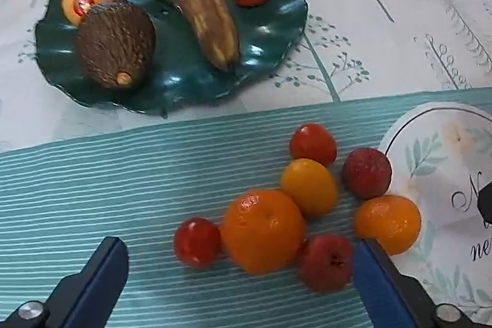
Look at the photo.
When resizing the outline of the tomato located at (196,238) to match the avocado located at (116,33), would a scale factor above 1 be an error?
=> no
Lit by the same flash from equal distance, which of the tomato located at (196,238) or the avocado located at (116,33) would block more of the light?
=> the avocado
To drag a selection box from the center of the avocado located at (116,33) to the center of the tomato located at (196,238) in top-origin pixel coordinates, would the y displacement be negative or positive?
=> positive
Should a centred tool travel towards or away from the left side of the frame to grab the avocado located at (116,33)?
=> towards
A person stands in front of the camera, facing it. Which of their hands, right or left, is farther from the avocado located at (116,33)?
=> left
